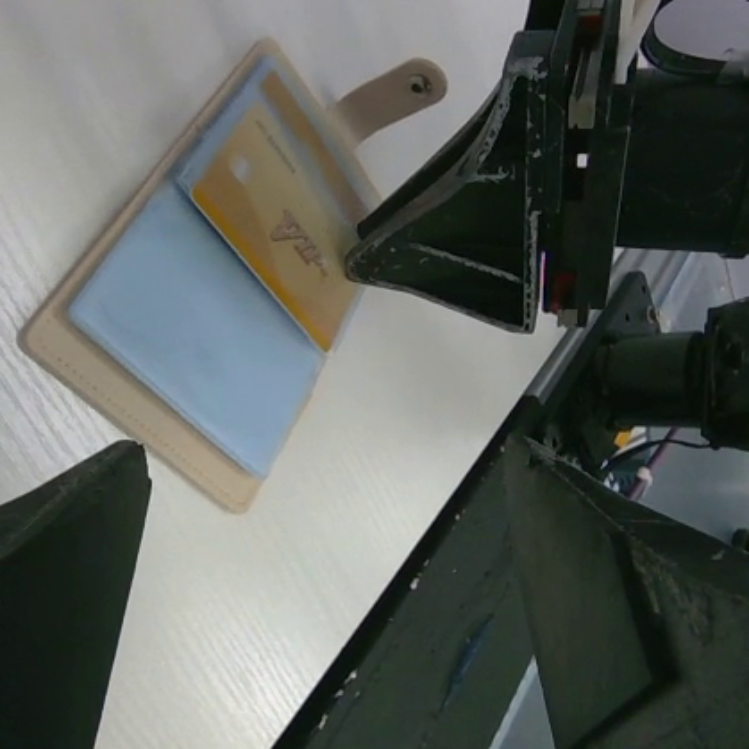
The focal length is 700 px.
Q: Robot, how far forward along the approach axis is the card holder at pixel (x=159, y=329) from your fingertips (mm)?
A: 80
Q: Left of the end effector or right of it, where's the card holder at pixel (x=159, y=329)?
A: left
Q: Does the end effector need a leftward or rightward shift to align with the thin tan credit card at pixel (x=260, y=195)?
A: left
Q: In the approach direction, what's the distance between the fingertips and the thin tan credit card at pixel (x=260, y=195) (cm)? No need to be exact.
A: 14
